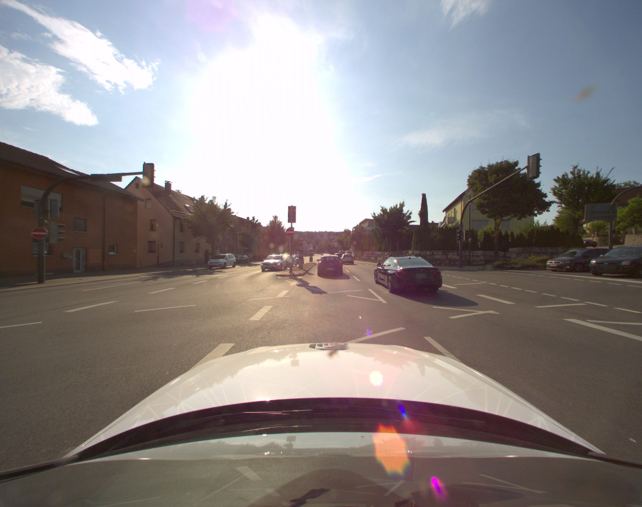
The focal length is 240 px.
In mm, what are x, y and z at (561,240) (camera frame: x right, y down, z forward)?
(22558, -1120, 22992)

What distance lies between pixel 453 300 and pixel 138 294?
11.5 meters

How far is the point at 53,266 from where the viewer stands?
1696 cm

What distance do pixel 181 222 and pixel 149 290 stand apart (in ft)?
69.2

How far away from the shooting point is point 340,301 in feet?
25.1

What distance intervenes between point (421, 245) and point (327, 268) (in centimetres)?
1504

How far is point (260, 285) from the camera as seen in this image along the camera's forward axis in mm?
11638

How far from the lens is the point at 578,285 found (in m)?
9.53

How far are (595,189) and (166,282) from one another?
38.7 m

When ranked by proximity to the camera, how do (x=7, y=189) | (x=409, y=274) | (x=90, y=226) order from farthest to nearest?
(x=90, y=226) → (x=7, y=189) → (x=409, y=274)

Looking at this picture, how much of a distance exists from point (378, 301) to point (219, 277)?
12211 mm

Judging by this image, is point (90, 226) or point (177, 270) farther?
point (177, 270)

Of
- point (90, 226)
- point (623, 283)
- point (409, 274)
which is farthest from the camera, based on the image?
point (90, 226)

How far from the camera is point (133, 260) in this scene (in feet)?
78.3

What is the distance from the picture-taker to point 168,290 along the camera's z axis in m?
10.4

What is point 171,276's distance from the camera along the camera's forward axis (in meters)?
17.6

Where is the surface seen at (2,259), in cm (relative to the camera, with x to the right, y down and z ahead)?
(-1939, 41, 1440)

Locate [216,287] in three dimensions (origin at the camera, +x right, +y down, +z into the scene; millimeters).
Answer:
(-5009, 1621, 11039)

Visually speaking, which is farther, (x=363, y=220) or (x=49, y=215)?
(x=363, y=220)

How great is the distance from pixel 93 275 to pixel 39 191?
6343 millimetres

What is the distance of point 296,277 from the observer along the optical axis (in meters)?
15.2

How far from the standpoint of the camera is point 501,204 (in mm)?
20217

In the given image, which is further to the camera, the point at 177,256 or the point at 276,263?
the point at 177,256
